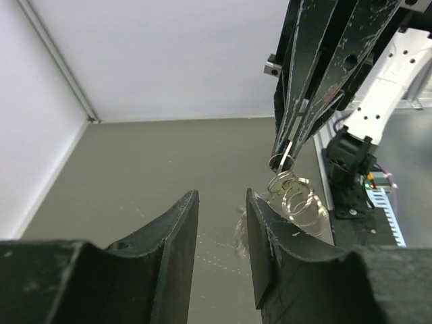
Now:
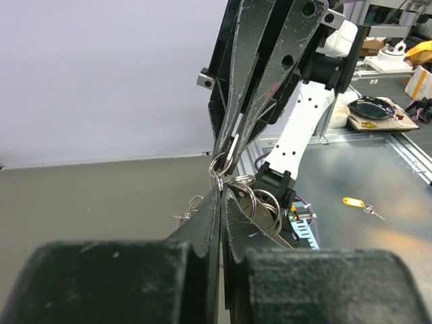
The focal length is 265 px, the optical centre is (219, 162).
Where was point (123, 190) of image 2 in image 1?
[200, 146]
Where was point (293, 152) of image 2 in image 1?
[377, 116]
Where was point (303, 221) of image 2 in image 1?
[380, 190]
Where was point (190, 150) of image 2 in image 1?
[263, 111]
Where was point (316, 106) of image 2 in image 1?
[412, 60]
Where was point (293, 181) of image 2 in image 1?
[374, 146]
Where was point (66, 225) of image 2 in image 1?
[152, 173]
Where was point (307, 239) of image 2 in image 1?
[383, 209]
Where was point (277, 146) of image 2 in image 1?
[359, 109]
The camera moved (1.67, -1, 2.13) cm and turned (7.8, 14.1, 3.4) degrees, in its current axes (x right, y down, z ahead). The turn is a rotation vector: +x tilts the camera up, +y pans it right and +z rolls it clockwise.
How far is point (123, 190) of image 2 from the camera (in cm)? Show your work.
In image 1: (200, 146)
Lens distortion: small
Without the rotation = (200, 146) rotated by (-7.8, -14.1, -3.4) degrees = (132, 186)
Disparity in x = 132 - 123 = 9 px, too small to triangulate
Depth by eye ≈ 69.0 cm
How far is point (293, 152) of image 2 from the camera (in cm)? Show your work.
In image 1: (377, 116)
Lens distortion: small
Without the rotation = (377, 116) rotated by (-7.8, -14.1, -3.4) degrees = (295, 149)
Disparity in y = 149 - 152 = -3 px, too small to triangulate
Depth by eye ≈ 52.3 cm
